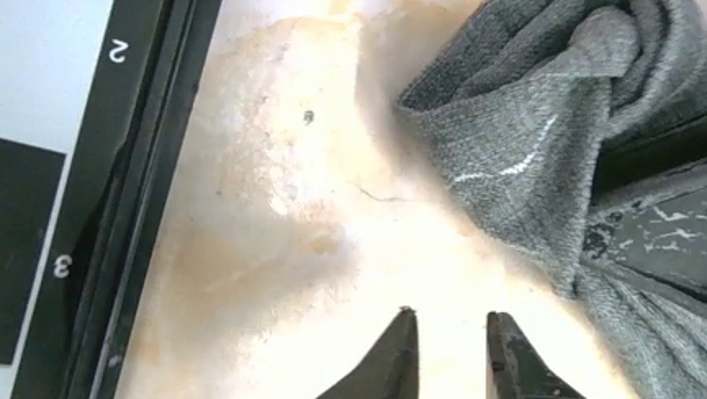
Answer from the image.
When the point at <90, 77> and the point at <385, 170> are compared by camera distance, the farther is the point at <385, 170>.
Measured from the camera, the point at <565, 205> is 155 millimeters away.
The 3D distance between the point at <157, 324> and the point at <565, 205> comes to 91 millimeters.
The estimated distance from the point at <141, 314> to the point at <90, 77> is 53 millimeters.
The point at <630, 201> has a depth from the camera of 149 millimeters.
